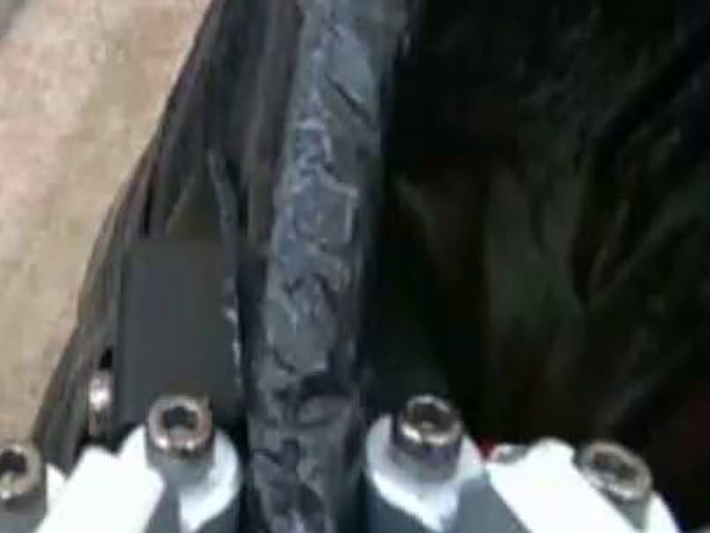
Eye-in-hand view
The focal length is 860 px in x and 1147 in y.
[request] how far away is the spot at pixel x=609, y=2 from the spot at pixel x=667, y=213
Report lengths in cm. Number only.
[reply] 4.6
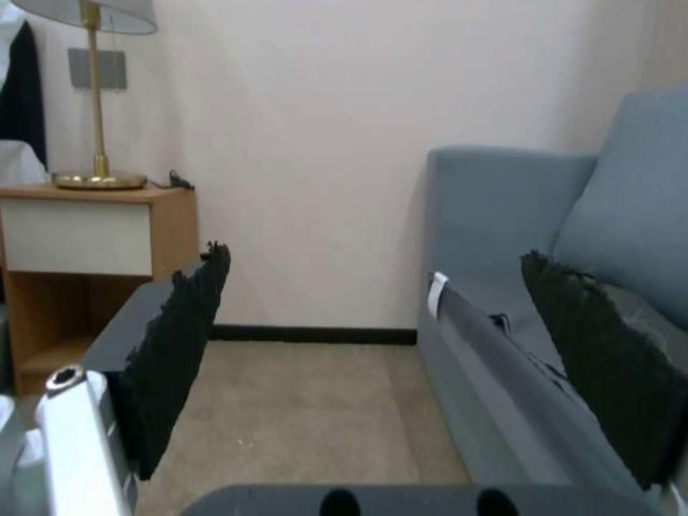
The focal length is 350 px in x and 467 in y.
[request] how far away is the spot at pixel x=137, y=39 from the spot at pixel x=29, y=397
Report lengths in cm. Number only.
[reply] 88.1
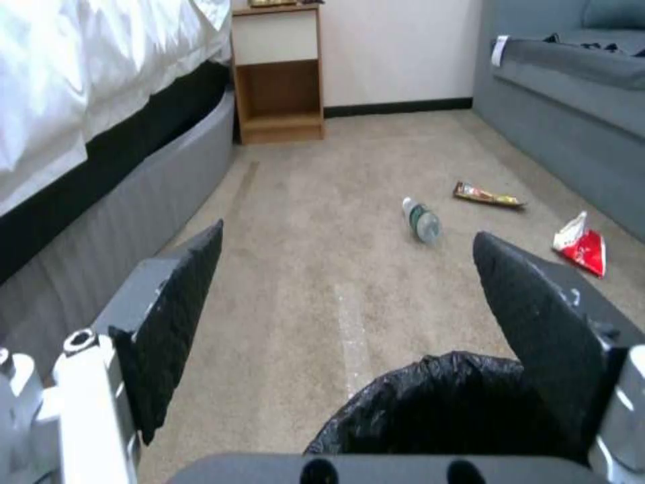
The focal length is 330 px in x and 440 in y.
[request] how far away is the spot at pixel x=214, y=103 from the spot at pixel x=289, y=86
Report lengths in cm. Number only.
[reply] 50.7
